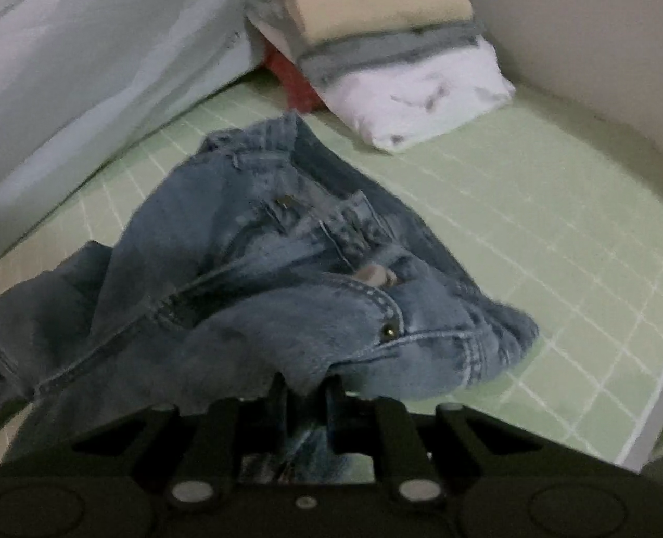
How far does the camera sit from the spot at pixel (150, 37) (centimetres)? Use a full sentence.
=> The spot at pixel (150, 37) lies at roughly 38.9cm from the camera.
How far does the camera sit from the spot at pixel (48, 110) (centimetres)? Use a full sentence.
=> The spot at pixel (48, 110) lies at roughly 34.5cm from the camera.
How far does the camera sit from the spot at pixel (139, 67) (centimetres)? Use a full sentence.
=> The spot at pixel (139, 67) lies at roughly 40.8cm from the camera.
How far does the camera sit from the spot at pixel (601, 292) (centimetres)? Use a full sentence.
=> The spot at pixel (601, 292) lies at roughly 23.5cm from the camera.
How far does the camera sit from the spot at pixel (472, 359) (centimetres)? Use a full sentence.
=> The spot at pixel (472, 359) lies at roughly 17.0cm from the camera.
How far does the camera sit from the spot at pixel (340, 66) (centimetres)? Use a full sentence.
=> The spot at pixel (340, 66) lies at roughly 36.9cm from the camera.
